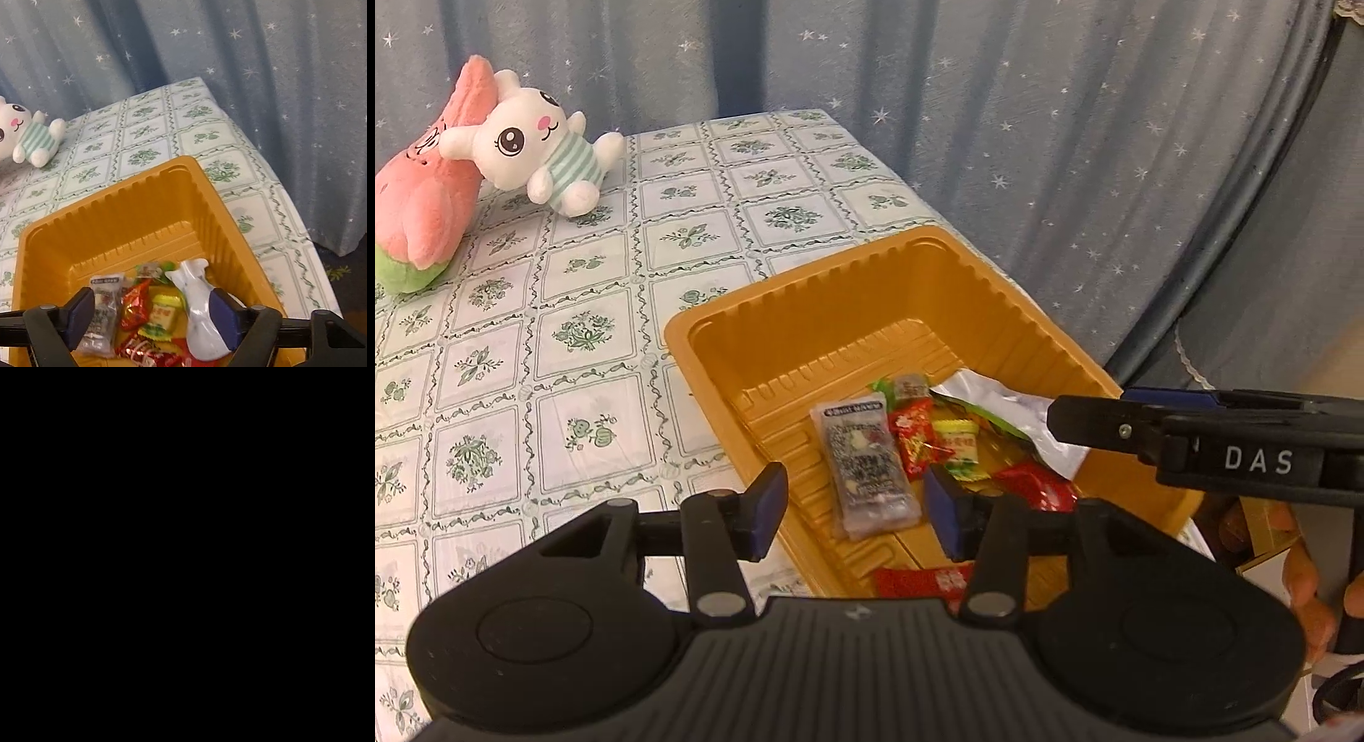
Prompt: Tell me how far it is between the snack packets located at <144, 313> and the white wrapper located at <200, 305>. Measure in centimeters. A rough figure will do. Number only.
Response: 6

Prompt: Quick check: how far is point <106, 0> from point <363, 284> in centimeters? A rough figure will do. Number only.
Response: 121

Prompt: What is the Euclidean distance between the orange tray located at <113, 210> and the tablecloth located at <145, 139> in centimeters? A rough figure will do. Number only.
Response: 21

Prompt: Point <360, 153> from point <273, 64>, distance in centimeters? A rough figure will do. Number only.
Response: 33

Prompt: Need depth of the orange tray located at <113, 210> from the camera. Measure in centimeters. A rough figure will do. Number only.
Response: 31

